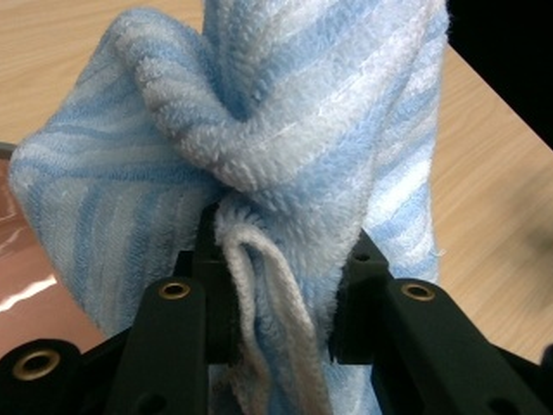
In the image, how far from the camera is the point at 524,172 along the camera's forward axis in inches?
18.75

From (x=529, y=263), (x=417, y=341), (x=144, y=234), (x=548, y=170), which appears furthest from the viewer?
(x=548, y=170)

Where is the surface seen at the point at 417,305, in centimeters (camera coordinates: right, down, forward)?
(2.5, 1.8, 7.1)

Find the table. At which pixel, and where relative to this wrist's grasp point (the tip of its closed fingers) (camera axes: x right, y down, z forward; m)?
(4, 70), offset (-0.238, -0.128, 0.190)

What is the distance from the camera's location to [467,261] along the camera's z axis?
1.258 ft

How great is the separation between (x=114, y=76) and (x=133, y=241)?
5.4 cm

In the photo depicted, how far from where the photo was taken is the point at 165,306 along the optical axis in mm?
65

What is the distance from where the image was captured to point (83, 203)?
0.321ft

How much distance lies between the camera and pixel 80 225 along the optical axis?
0.316ft

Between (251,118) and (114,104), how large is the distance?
0.06m

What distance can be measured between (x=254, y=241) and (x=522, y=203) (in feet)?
1.53

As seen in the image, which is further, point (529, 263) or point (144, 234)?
point (529, 263)

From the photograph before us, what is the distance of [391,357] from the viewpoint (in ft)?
0.24

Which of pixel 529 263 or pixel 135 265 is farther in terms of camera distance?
pixel 529 263

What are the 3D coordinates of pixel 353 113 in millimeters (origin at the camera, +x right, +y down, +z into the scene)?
(15, -19, 76)

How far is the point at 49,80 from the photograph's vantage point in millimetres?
315

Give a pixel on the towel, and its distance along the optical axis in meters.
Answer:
(263,156), 0.072 meters

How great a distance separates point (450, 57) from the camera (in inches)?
21.27

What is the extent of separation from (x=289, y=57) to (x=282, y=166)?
2.3 cm
